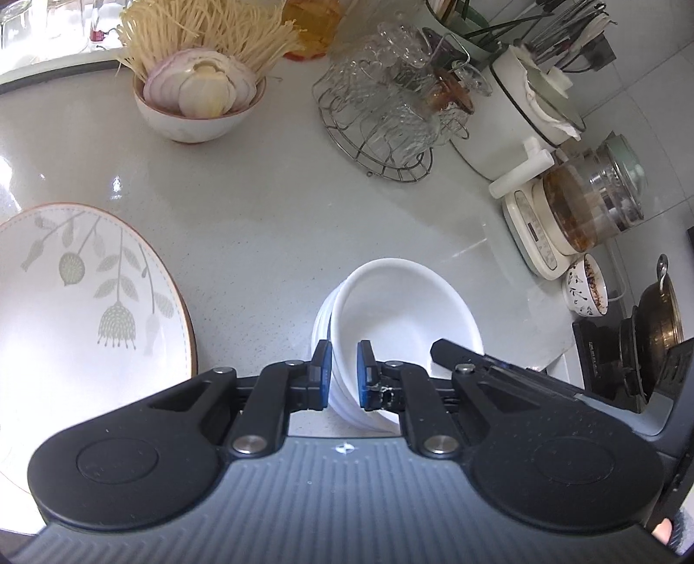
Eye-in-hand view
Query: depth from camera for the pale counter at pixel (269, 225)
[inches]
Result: Along the camera's viewing axis, the pale counter at pixel (269, 225) is 10.8 inches out.
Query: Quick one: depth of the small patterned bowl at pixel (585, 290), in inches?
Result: The small patterned bowl at pixel (585, 290) is at a depth of 17.6 inches.
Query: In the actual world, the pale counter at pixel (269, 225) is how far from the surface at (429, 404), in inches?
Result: Straight-line distance, the pale counter at pixel (269, 225) to the surface at (429, 404): 9.0 inches.
